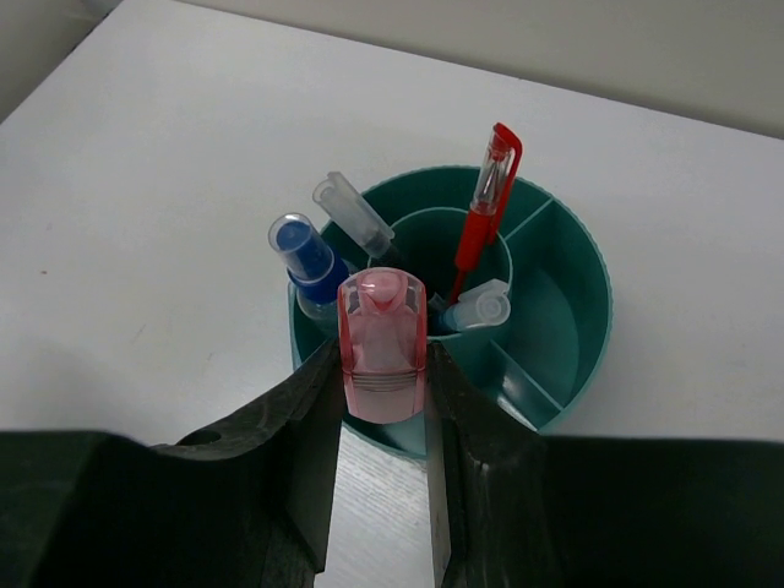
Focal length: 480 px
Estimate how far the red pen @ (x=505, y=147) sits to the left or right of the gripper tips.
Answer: right: 4.3 centimeters
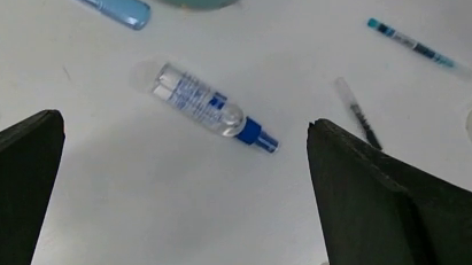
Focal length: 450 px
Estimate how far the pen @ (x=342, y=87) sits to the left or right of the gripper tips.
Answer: right: 15.3 centimeters
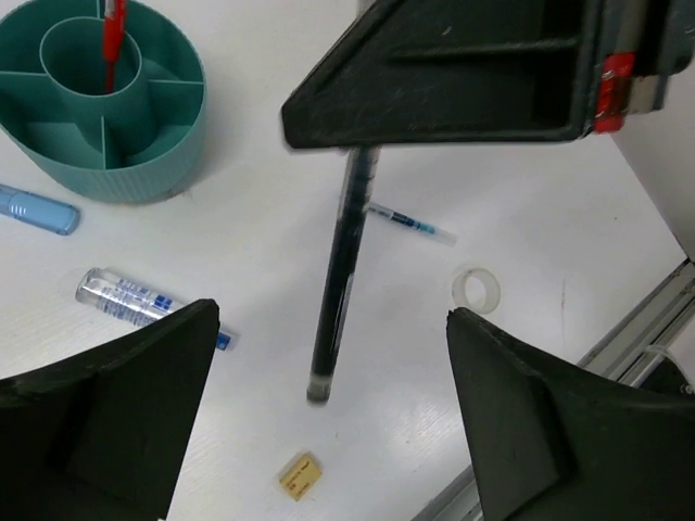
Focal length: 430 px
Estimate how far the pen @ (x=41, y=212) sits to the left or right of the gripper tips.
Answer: left: 25.3 centimeters
